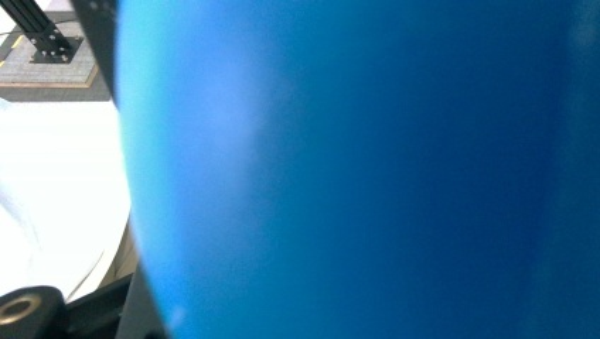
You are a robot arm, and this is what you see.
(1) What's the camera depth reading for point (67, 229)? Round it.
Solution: 32 cm
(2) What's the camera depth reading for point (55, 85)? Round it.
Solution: 134 cm
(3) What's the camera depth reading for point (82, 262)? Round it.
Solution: 31 cm
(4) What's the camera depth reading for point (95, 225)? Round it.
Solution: 33 cm
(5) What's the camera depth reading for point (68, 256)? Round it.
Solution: 31 cm
